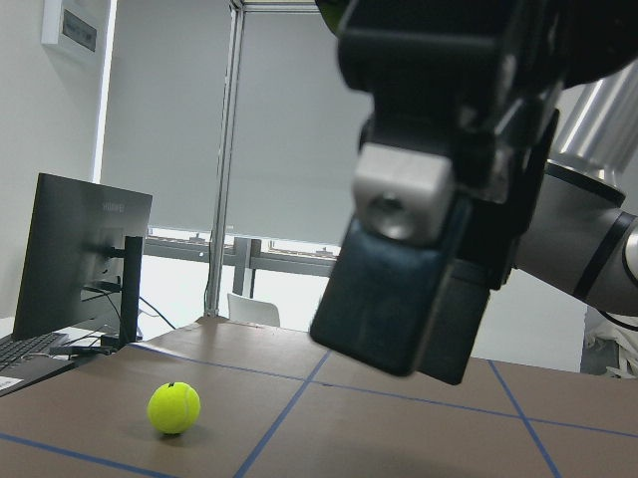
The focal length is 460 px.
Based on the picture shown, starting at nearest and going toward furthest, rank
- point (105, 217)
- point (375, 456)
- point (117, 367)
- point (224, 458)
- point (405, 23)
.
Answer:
point (405, 23), point (224, 458), point (375, 456), point (117, 367), point (105, 217)

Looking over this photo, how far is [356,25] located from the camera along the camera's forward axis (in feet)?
0.261

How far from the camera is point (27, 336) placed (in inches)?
33.84

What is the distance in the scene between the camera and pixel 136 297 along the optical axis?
3.635ft

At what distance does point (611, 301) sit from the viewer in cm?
37.6

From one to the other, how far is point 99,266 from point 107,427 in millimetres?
542

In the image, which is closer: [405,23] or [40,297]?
[405,23]

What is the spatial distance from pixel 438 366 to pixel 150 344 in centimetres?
94.7

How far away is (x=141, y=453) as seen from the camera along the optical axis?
1.876 ft

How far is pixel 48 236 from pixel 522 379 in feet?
3.462

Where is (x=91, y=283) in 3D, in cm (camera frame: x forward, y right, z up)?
(105.3, -51.9, -9.6)

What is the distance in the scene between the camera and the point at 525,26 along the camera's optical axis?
0.084 m

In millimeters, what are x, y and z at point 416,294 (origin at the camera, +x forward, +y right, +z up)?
(91, 19, -10)

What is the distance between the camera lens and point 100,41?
2.533 meters

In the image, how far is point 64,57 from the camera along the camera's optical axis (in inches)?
90.70

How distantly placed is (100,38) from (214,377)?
2380 millimetres

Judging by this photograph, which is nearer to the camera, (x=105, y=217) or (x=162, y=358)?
(x=162, y=358)

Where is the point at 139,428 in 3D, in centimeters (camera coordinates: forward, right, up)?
(63.6, -24.8, -25.9)

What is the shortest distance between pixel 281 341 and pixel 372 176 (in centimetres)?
112.8

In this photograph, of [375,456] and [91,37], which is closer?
[375,456]

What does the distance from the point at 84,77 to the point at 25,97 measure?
430 millimetres

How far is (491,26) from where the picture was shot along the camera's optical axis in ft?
0.242

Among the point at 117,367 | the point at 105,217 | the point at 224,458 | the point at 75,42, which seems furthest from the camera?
the point at 75,42
